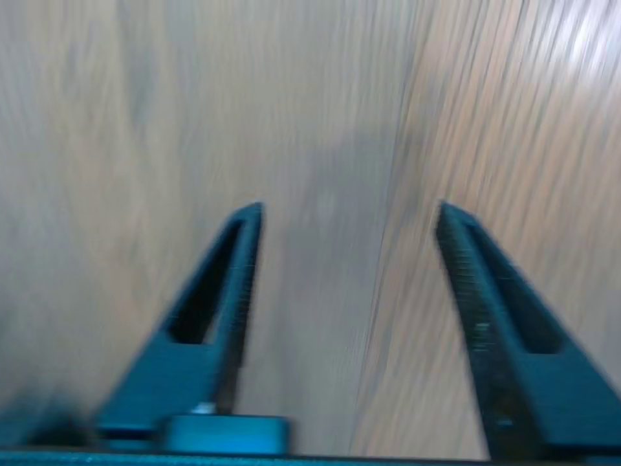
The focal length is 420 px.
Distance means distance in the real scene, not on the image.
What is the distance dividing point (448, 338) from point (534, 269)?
7.4 centimetres

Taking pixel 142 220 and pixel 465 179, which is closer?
pixel 465 179

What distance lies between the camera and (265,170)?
10.58 inches

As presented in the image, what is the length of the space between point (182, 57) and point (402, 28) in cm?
13.1

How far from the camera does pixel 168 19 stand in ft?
0.799

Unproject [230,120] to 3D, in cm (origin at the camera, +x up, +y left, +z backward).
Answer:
(7.0, 5.0, -26.1)

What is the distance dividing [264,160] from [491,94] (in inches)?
5.31

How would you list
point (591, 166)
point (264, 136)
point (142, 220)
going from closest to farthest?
point (591, 166)
point (264, 136)
point (142, 220)

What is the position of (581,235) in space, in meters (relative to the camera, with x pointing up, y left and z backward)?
(-0.002, -0.149, -0.226)

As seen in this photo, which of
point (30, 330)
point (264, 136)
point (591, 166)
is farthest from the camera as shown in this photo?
point (30, 330)

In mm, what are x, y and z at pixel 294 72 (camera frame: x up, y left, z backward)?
(90, 9, -235)

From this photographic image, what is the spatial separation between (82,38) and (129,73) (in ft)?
0.119

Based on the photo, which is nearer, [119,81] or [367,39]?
[367,39]

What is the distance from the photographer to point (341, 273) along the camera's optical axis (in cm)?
28.5

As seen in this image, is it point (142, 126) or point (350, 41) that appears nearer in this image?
point (350, 41)

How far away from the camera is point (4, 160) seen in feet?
1.099

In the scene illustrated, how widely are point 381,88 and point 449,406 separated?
9.17 inches

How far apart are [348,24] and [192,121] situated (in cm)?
11.5

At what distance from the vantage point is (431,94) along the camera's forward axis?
218mm

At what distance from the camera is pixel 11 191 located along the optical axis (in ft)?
1.144

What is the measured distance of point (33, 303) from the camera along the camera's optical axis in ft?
1.341

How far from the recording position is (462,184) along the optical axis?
0.234m

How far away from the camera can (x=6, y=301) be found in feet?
1.381
